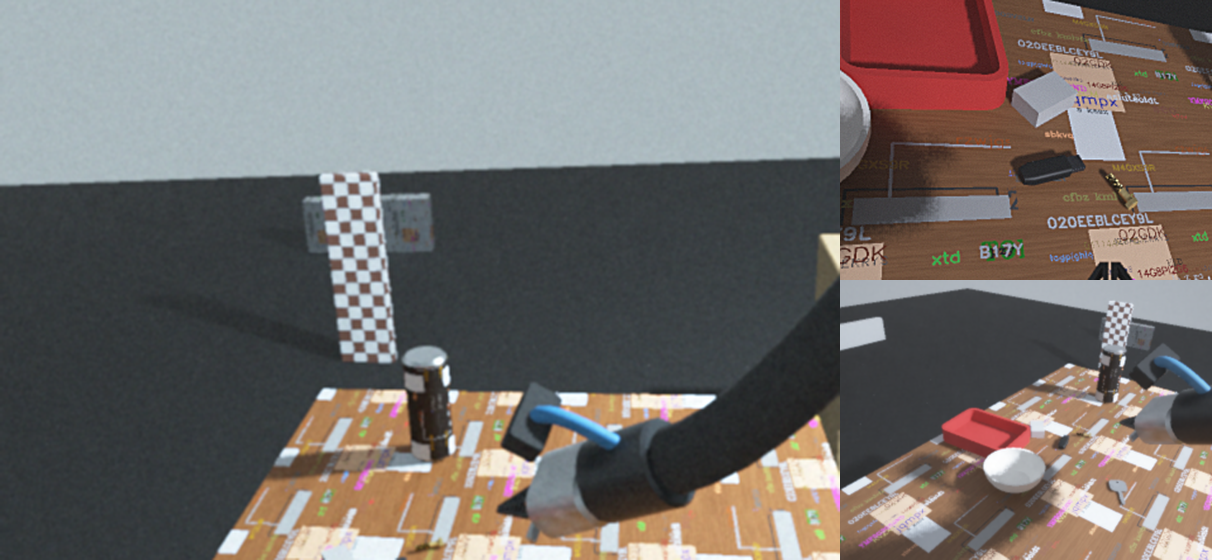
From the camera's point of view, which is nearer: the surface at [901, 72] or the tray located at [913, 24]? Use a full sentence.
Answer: Measured from the camera, the closer of the surface at [901, 72] and the tray located at [913, 24] is the surface at [901, 72].
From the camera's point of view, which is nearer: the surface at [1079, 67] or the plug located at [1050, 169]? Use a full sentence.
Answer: Measured from the camera, the closer of the surface at [1079, 67] and the plug located at [1050, 169] is the plug located at [1050, 169].
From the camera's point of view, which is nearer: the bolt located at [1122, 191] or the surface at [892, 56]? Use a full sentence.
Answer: Measured from the camera, the closer of the bolt located at [1122, 191] and the surface at [892, 56] is the bolt located at [1122, 191].
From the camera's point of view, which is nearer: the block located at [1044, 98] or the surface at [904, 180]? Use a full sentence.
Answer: Measured from the camera, the closer of the block located at [1044, 98] and the surface at [904, 180] is the surface at [904, 180].
